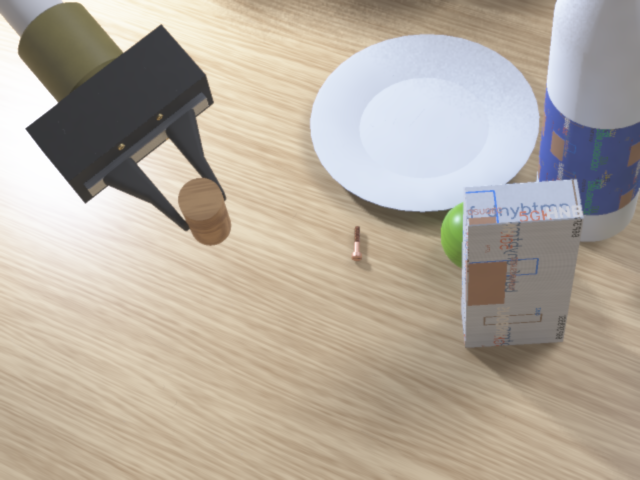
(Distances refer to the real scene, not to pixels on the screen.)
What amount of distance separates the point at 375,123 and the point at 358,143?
0.029 meters

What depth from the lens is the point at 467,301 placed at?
913mm

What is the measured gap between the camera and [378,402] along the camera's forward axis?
95.5 cm

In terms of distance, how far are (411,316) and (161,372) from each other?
0.217 meters

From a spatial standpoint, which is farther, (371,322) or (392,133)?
(392,133)

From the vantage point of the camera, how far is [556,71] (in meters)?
0.883

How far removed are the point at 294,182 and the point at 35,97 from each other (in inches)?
11.43

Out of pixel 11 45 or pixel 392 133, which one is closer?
pixel 392 133

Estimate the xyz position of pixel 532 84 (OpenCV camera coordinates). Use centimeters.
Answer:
(20.4, -14.9, 112.7)

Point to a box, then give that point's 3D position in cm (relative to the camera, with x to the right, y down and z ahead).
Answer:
(519, 261), at (14.7, 1.6, 86.6)

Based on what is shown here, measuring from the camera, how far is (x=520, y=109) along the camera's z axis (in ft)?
3.590

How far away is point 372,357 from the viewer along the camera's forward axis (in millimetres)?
979

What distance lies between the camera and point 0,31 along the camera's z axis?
1233 millimetres

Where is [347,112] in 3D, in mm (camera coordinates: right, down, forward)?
(26, -121, 1117)

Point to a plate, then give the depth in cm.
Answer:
[424, 121], 110.9 cm

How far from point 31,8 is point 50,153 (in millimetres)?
115

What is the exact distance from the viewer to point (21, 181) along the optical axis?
1.118 metres

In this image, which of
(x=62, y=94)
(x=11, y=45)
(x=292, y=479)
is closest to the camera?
(x=62, y=94)

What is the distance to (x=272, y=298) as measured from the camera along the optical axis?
40.14 inches
